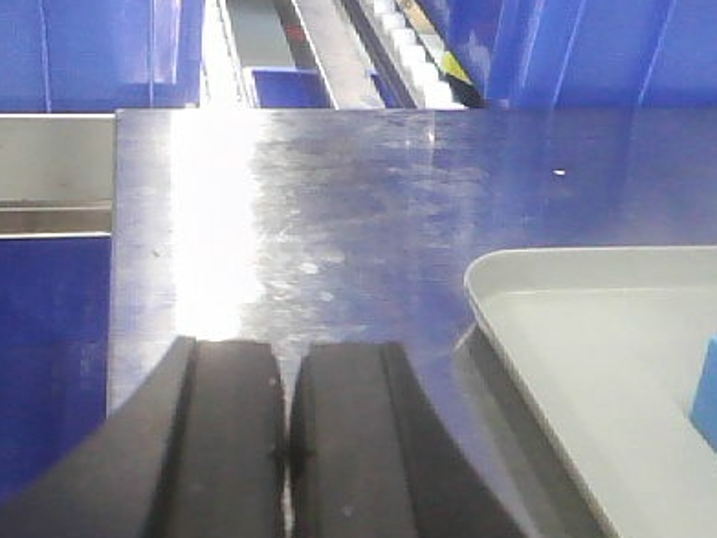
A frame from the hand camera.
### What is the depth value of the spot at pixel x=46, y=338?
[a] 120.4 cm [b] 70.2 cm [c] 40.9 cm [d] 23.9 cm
[a]

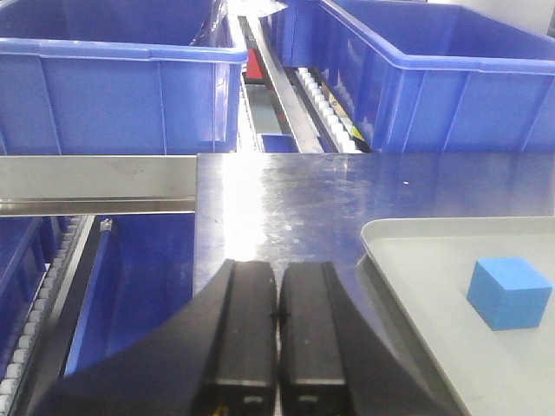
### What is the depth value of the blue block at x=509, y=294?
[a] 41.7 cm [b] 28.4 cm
[b]

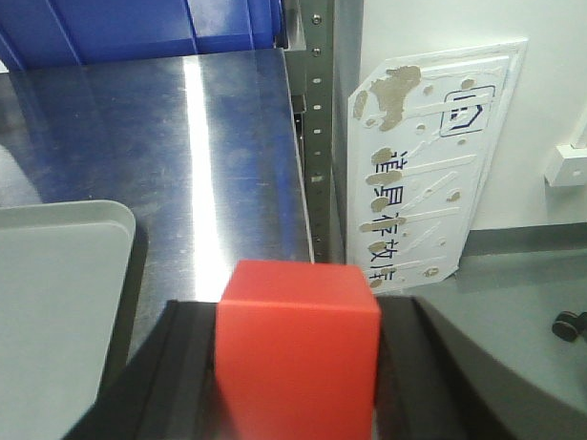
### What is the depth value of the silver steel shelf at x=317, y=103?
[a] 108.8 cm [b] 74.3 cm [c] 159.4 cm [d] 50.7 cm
[b]

